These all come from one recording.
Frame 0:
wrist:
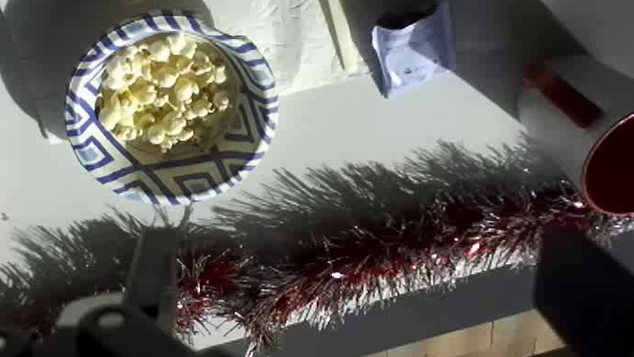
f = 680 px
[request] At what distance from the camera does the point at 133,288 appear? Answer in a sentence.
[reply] Seen from the camera, the point at 133,288 lies at a depth of 4.9 inches.
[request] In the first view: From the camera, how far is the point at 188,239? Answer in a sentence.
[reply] Looking through the camera, the point at 188,239 is about 22.1 inches away.
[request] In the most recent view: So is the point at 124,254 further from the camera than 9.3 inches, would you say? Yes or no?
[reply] yes
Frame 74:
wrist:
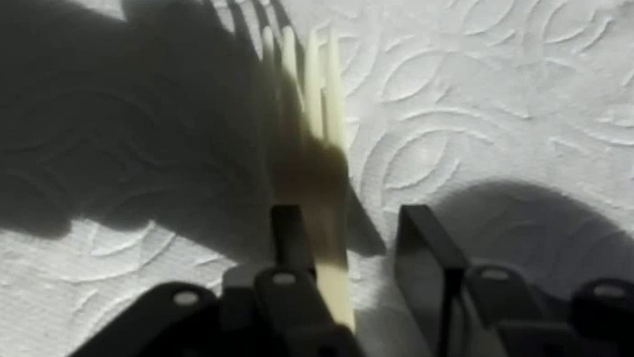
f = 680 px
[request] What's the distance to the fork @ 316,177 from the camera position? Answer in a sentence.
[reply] The fork @ 316,177 sits 7.2 inches from the camera.
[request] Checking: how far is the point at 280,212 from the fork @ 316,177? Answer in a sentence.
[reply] The straight-line distance between the point at 280,212 and the fork @ 316,177 is 1.0 inches.
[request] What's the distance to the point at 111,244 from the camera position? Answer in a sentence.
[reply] Measured from the camera, the point at 111,244 is 6.7 inches away.
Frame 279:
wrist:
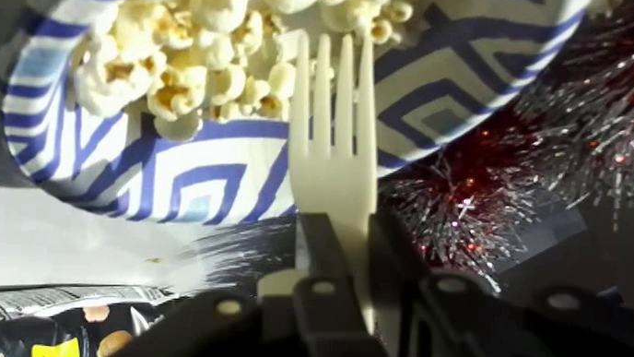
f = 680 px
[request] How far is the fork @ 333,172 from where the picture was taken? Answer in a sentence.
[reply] The estimated depth of the fork @ 333,172 from the camera is 6.8 inches.
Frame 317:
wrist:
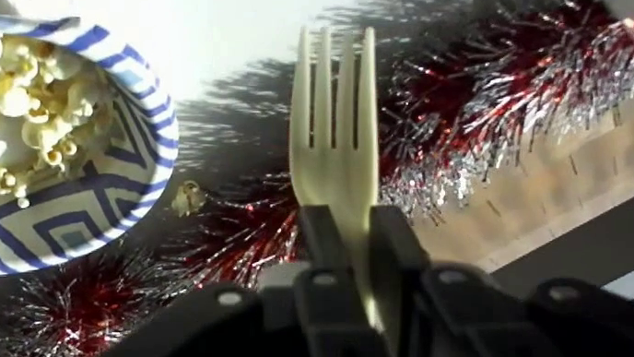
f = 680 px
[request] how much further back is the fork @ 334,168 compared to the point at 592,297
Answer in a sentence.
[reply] In this image, the fork @ 334,168 is behind the point at 592,297 by roughly 2.2 inches.
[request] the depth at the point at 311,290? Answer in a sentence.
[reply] From the look of it, the point at 311,290 is 4.9 inches from the camera.
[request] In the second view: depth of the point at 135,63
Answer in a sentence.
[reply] Looking through the camera, the point at 135,63 is about 7.4 inches away.
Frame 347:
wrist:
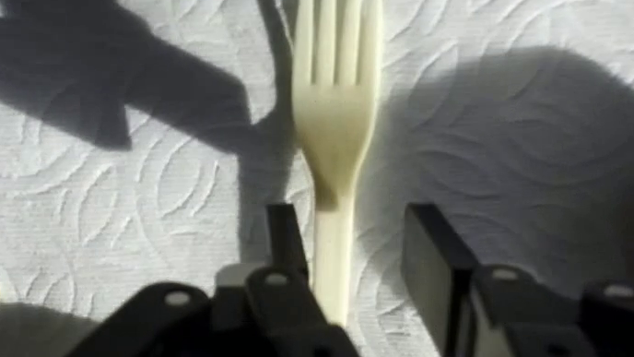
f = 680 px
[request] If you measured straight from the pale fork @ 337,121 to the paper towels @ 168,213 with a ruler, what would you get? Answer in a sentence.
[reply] The 3D distance between the pale fork @ 337,121 and the paper towels @ 168,213 comes to 2.3 inches.
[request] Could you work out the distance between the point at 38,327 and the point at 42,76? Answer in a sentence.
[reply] The distance separating the point at 38,327 and the point at 42,76 is roughly 3.2 inches.
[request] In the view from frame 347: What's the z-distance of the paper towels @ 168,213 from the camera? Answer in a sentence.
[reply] The estimated depth of the paper towels @ 168,213 from the camera is 7.9 inches.
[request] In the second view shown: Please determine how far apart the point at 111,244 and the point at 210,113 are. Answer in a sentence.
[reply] The segment joining the point at 111,244 and the point at 210,113 has a length of 1.8 inches.
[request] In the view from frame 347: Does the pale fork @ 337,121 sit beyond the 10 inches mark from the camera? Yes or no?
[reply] no
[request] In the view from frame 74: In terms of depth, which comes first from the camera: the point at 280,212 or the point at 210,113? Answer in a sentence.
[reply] When the point at 280,212 and the point at 210,113 are compared by distance to the camera, the closer is the point at 280,212.
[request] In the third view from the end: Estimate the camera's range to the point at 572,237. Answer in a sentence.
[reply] The point at 572,237 appears at a camera distance of 20.7 inches.
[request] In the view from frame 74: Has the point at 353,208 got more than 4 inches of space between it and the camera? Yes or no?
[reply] yes
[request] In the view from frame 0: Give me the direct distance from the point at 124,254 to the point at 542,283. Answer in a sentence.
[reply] The segment joining the point at 124,254 and the point at 542,283 has a length of 17.6 inches.
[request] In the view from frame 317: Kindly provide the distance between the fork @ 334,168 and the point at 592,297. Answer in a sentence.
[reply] In the real scene, the fork @ 334,168 and the point at 592,297 are separated by 2.9 inches, point to point.
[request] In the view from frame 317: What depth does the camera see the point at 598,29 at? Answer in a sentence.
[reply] The distance between the lens and the point at 598,29 is 13.9 inches.
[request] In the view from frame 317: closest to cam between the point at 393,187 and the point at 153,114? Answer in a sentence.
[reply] Of the two, the point at 393,187 and the point at 153,114, the one nearest the camera is the point at 153,114.
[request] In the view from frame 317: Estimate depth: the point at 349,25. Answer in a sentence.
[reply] The depth of the point at 349,25 is 12.5 inches.
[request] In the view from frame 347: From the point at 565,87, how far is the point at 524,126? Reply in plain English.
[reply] Straight-line distance, the point at 565,87 to the point at 524,126: 0.6 inches.
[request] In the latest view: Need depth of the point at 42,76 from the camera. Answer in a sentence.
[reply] The point at 42,76 sits 7.3 inches from the camera.
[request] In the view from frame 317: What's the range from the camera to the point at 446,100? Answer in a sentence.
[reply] From the lens, the point at 446,100 is about 13.8 inches away.
